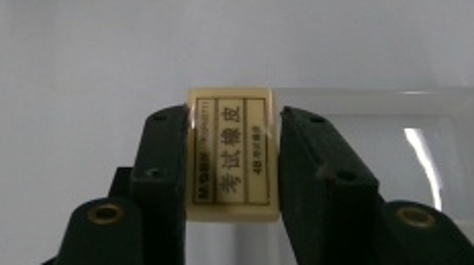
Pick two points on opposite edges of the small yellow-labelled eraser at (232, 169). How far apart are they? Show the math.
True size: about 2.8 cm
Edges: (232, 88), (232, 221)
Size in pixels = 221 - 88 = 133 px
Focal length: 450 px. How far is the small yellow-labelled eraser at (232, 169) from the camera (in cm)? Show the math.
Depth = focal length * true size / size in pixels = 450 * 2.8 / 133 = 9.5 cm
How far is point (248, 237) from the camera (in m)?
0.148
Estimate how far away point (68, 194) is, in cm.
15.7
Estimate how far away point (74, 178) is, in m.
0.158
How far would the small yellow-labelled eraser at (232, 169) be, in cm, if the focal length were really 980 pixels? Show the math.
Depth = focal length * true size / size in pixels = 980 * 2.8 / 133 = 20.6 cm
